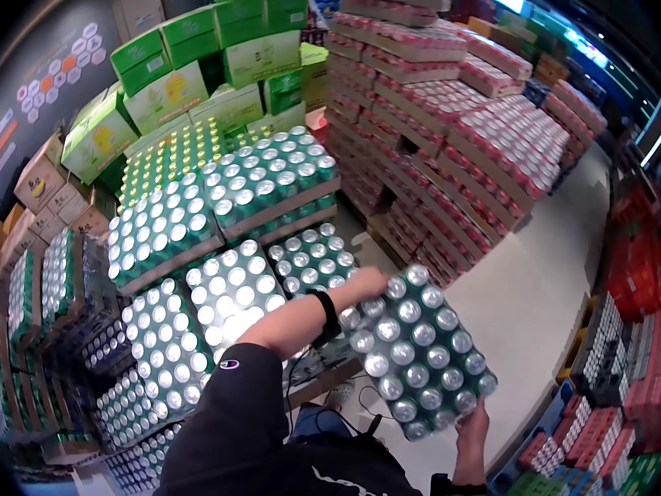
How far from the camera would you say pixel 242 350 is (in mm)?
301

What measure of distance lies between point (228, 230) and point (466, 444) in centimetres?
80.4

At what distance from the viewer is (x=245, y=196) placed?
67.1 centimetres

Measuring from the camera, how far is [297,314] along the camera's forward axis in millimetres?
381

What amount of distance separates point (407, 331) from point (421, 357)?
0.231 ft

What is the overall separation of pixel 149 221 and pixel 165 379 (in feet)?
1.552

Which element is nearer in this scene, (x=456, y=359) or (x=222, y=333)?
(x=456, y=359)

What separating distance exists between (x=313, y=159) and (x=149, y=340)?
29.72 inches

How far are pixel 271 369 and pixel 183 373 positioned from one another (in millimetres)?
439

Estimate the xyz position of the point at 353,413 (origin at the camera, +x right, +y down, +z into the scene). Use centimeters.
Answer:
(12.3, 89.7, 117.7)

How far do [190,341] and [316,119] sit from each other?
140.9cm

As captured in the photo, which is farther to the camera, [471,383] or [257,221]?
[257,221]

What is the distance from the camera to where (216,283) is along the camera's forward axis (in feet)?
2.243

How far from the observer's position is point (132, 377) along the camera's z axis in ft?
2.386

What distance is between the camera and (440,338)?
53.3cm

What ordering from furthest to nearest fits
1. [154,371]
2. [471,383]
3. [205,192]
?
1. [205,192]
2. [154,371]
3. [471,383]

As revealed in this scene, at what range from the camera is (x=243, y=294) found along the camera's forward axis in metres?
0.672

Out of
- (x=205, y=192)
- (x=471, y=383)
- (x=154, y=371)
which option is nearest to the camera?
(x=471, y=383)

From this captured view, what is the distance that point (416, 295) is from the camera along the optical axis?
58.2 cm

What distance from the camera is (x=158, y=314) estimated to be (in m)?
0.623

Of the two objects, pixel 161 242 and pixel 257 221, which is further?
pixel 257 221

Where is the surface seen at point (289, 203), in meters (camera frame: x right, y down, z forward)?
(-0.125, -0.137, 0.769)

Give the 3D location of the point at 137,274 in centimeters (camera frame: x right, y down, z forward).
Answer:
(-58.6, 7.2, 60.7)
